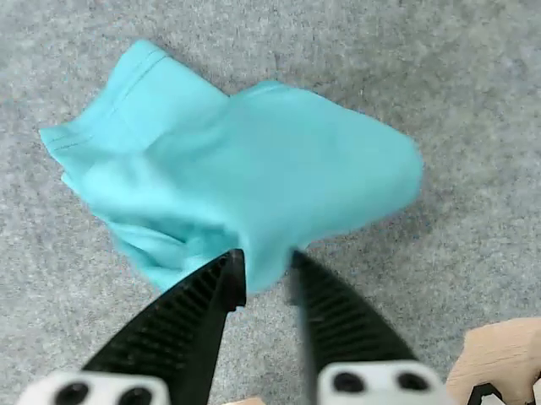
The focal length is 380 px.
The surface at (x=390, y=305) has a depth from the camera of 11.6 inches.
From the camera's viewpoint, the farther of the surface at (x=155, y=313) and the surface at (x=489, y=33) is the surface at (x=489, y=33).
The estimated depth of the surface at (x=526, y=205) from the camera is 11.5 inches.
